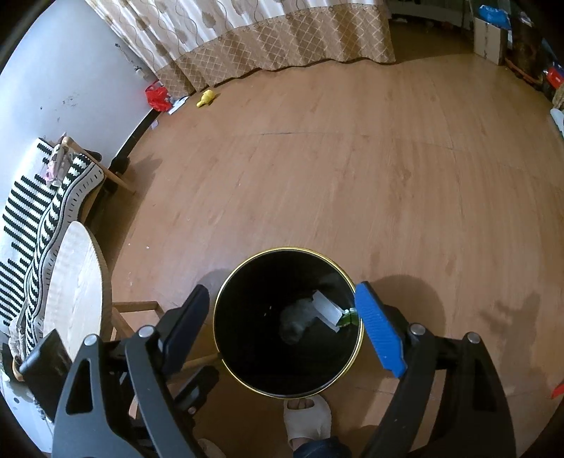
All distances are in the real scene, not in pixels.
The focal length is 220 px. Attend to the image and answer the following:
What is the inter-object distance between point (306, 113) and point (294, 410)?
3.554 ft

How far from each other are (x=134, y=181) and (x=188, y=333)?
62.20 inches

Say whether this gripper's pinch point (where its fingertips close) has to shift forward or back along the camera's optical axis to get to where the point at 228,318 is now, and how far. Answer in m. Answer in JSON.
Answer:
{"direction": "forward", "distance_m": 0.228}

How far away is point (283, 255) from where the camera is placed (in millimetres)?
360

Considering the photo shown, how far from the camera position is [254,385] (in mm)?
266

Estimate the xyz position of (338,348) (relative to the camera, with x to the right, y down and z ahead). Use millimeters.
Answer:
(123, 266, 420)

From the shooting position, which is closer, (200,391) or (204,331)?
(200,391)

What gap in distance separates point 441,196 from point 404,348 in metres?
0.646

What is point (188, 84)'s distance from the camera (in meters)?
1.507

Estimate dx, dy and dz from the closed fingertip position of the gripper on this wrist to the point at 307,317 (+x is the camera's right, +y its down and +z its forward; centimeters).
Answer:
(5.6, 17.1, 34.9)

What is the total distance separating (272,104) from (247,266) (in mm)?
966

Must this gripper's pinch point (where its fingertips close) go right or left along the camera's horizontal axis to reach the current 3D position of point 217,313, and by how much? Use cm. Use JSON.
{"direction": "left", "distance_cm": 11.2}

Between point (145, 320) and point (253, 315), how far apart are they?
597 mm

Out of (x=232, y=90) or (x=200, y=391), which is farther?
(x=232, y=90)

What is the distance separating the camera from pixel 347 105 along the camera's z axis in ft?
2.667

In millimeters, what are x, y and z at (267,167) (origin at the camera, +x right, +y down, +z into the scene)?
(-62, -237, 796)

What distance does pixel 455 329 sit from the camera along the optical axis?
0.369 meters

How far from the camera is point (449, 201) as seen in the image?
0.503 metres

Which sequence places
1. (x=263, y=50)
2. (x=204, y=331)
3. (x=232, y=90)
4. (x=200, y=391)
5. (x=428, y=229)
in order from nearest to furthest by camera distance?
(x=200, y=391) < (x=428, y=229) < (x=204, y=331) < (x=263, y=50) < (x=232, y=90)

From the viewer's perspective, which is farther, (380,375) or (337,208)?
(337,208)

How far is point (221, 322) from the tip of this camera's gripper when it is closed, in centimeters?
26.5

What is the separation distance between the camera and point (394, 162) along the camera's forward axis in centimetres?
62.2

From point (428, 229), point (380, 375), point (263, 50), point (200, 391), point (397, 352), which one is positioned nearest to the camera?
point (397, 352)

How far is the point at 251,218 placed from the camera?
2.355ft

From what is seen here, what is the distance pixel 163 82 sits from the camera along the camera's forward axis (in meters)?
1.440

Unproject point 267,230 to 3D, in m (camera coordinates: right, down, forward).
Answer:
(-0.048, 0.003, 0.675)

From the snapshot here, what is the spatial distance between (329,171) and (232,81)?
1.308m
